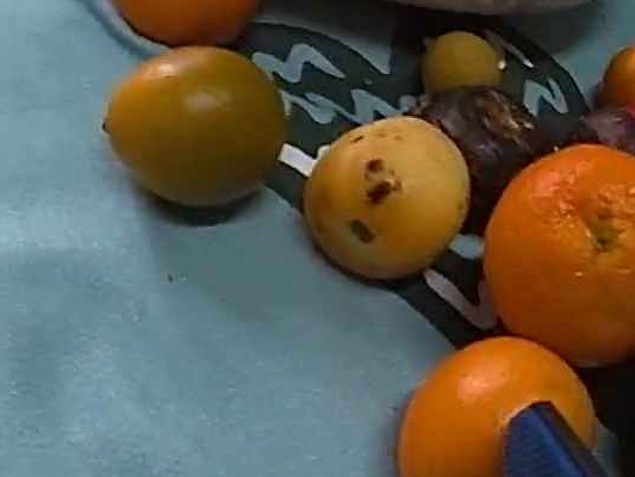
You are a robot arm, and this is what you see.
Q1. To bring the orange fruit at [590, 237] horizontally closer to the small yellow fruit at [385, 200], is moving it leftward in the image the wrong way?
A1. No

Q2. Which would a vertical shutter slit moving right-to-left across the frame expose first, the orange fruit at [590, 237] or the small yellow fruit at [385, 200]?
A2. The orange fruit

